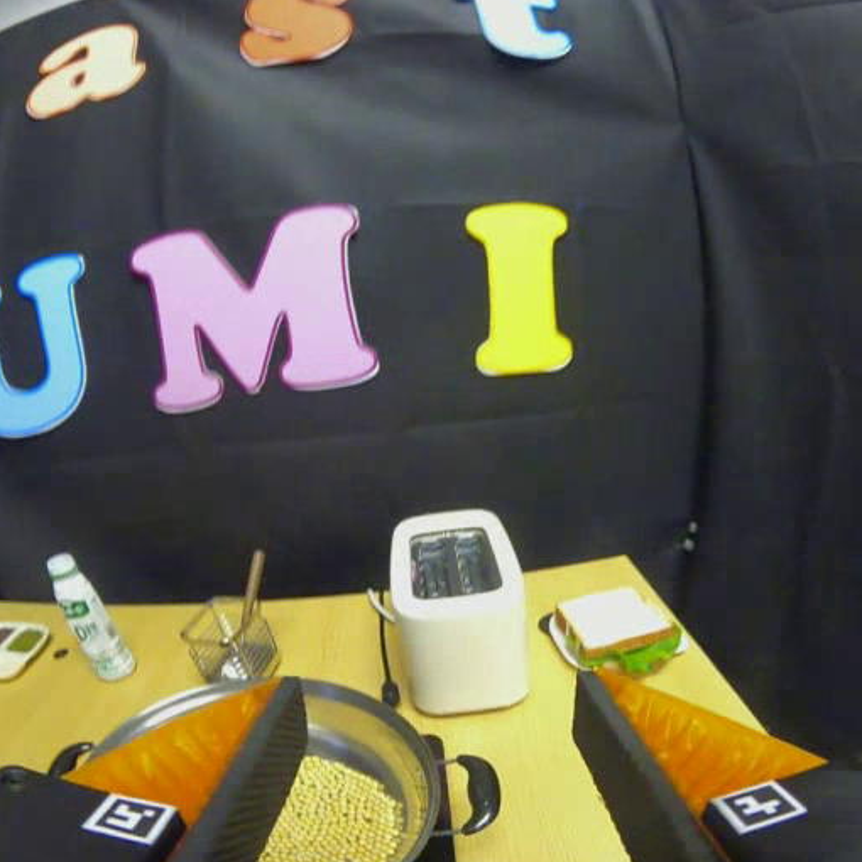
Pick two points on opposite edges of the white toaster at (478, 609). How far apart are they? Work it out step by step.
Real span ≈ 12.3 cm
Edges: (393, 622), (526, 602)
Span in pixels = sqrt((526 - 393)^2 + (622 - 602)^2) = 134 px
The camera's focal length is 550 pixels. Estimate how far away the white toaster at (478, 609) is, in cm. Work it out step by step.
Distance = focal length * real span / span in pixels = 550 * 12.3 / 134 = 50.5 cm
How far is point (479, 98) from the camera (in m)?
0.774
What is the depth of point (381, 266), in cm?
82.6
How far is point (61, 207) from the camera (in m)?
0.704
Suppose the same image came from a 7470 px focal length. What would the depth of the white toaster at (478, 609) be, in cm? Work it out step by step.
Distance = focal length * real span / span in pixels = 7470 * 12.3 / 134 = 685.7 cm
